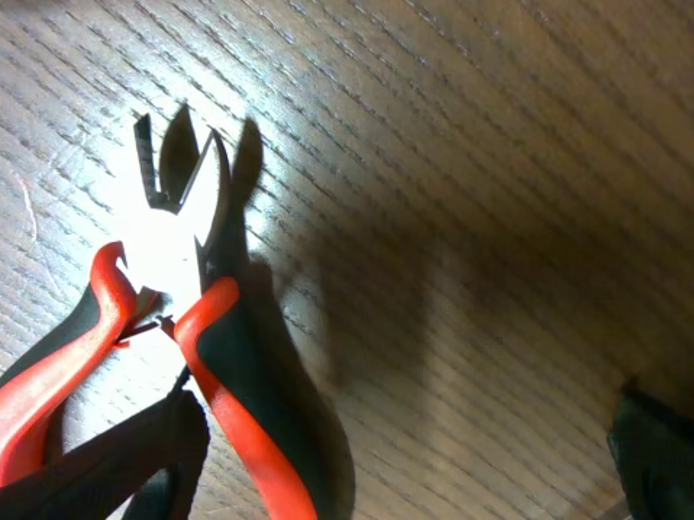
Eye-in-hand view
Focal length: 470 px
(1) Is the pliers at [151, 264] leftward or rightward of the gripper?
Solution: left
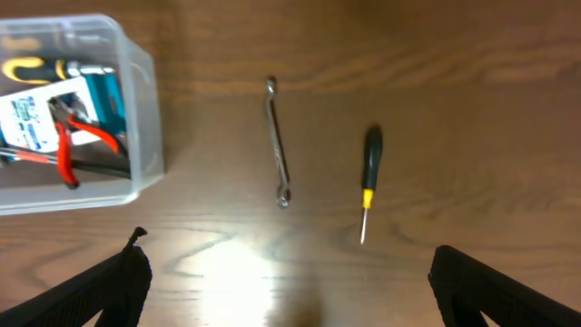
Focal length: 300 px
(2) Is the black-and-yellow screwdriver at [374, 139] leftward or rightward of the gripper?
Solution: right
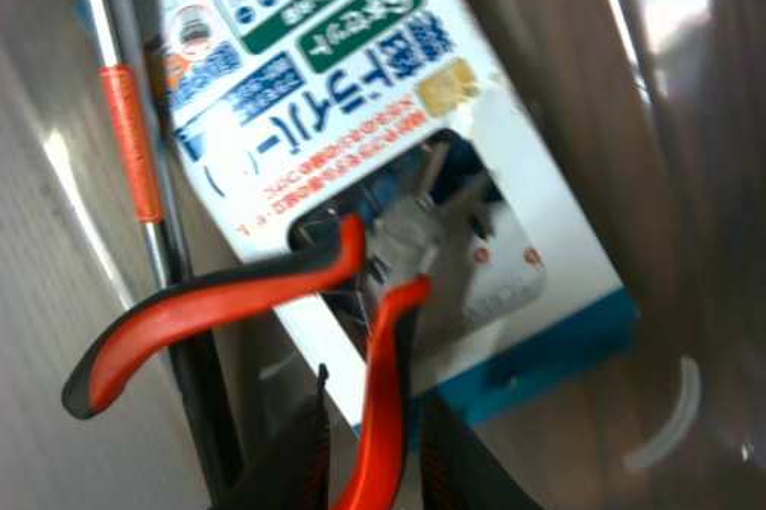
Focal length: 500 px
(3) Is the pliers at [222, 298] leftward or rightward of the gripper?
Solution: left
